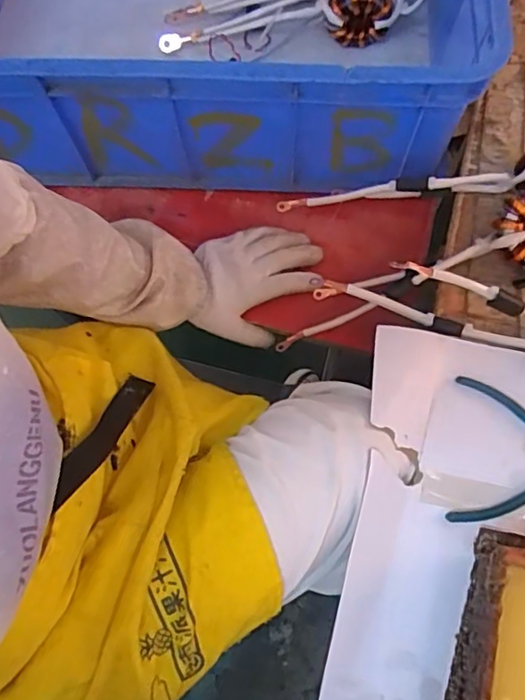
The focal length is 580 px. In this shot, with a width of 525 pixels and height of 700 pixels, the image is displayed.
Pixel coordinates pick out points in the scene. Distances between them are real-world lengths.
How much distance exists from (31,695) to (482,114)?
707 mm

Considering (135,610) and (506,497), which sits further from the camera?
(506,497)

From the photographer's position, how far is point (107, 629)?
1.403 ft

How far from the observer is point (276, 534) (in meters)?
0.467

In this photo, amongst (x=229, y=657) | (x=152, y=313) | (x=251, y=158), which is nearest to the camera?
(x=152, y=313)

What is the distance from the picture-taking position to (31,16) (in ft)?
2.652

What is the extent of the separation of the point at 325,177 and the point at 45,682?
0.551 m

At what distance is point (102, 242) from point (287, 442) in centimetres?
24.3

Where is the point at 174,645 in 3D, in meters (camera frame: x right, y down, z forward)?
(-0.067, 0.223, 0.450)

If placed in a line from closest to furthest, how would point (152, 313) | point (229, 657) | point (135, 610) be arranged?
point (135, 610)
point (152, 313)
point (229, 657)

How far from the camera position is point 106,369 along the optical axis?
0.515m

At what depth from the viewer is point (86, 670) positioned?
432 mm

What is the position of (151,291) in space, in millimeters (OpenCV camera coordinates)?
(-110, -58, 569)

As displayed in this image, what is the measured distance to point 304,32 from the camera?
71.9cm

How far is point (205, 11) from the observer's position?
734 millimetres

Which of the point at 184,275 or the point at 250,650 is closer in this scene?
the point at 184,275

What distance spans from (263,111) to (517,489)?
418 mm

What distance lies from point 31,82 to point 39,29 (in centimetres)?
36.5

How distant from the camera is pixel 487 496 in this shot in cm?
51.1

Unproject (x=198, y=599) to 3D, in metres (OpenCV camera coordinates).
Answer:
(-0.049, 0.190, 0.452)

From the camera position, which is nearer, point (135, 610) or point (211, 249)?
point (135, 610)

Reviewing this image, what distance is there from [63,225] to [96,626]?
307 mm

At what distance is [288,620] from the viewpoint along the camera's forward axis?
1.192 metres
